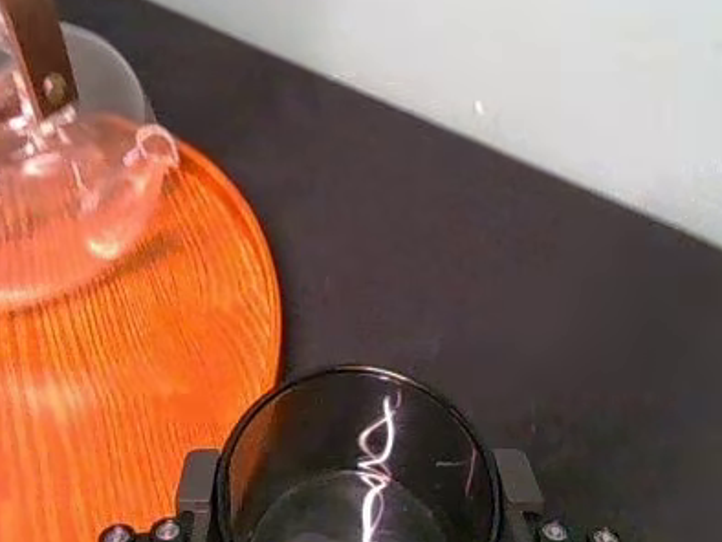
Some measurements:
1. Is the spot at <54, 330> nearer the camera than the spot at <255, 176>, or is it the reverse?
the spot at <54, 330>
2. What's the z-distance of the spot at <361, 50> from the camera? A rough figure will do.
around 42 centimetres
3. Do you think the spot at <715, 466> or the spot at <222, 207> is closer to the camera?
the spot at <715, 466>
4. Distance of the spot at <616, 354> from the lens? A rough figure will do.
around 30 centimetres
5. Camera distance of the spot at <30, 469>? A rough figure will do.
around 25 centimetres
